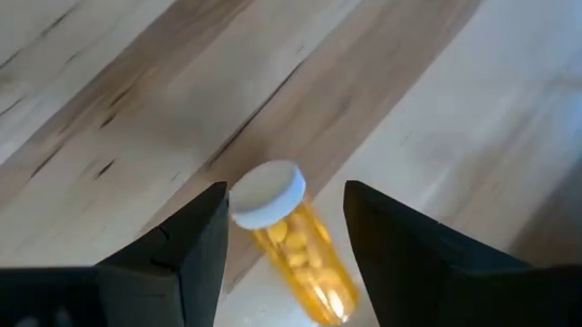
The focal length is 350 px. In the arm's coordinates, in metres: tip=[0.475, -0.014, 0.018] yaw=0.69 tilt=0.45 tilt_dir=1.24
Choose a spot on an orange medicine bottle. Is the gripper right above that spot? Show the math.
Orange medicine bottle: pixel (272, 211)
Where the gripper would land: (293, 194)
Gap right in the picture ≈ -0.007 m
Gap up in the picture ≈ -0.004 m
Picture right, in the arm's axes = (cos(yaw), sin(yaw)) = (cos(0.69), sin(0.69)) = (0.771, 0.637)
Picture up, in the arm's axes = (-sin(yaw), cos(yaw)) = (-0.637, 0.771)
Move = gap right · picture right + gap up · picture up = -0.007 · (0.771, 0.637) + (-0.004) · (-0.637, 0.771) = (-0.003, -0.008) m
New position = tip + move = (0.475, -0.014) + (-0.003, -0.008) = (0.472, -0.022) m
Distance to move = √((-0.003)² + (-0.008)²) = 0.009 m
Lined up (within 0.02 m)? 0.009 < 0.02, so yes
